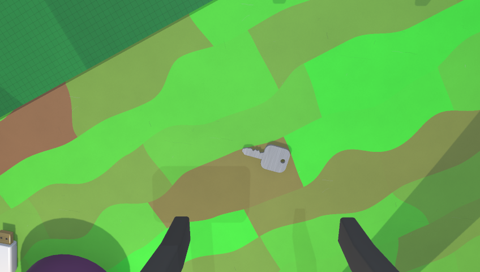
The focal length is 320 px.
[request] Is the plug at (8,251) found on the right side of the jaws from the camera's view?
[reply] No.
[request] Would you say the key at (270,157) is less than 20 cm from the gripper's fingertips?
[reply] Yes.
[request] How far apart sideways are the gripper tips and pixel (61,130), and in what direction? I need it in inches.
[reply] Just about 6.8 in to the left.
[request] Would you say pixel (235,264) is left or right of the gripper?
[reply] Left, I think.
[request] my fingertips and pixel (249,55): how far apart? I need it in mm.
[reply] Looks like 144 mm.
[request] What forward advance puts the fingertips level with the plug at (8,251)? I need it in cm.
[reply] 10.6 cm along the approach axis.
